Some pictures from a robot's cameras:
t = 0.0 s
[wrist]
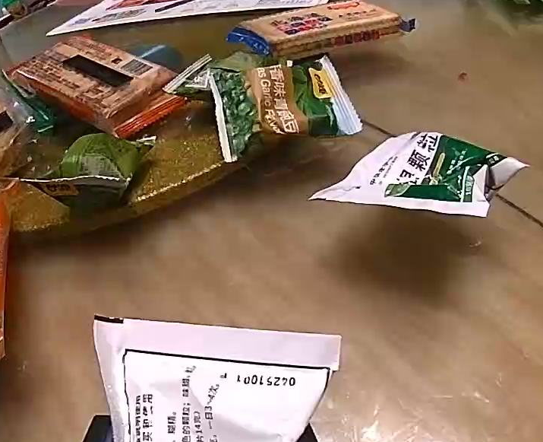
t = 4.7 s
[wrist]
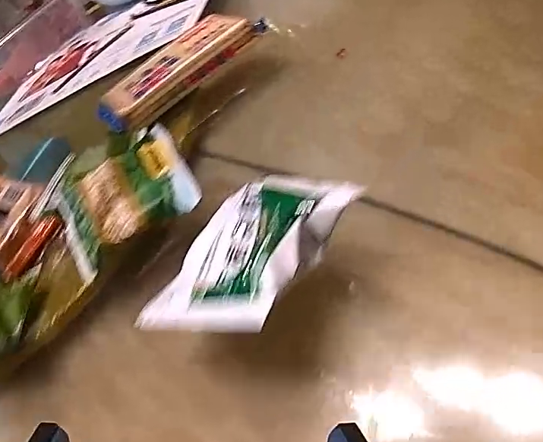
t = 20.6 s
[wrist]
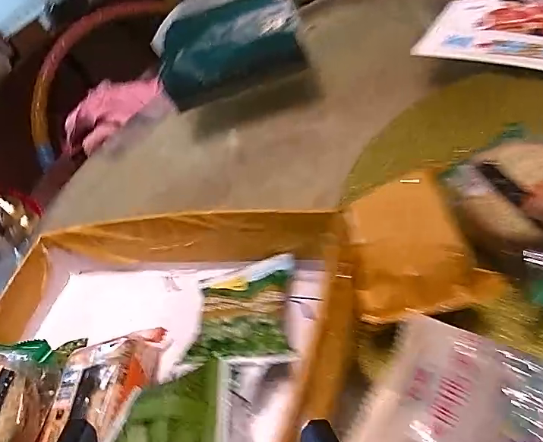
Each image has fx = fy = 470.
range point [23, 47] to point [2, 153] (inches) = 13.2
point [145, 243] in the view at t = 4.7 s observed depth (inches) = 9.7
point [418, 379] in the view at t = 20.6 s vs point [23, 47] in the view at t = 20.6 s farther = point [23, 47] in the view at t = 20.6 s
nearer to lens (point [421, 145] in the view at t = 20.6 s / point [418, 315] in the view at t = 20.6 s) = point [418, 315] in the view at t = 20.6 s
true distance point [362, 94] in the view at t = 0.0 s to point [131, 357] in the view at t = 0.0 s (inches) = 9.6
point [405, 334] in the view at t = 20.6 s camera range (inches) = 7.1
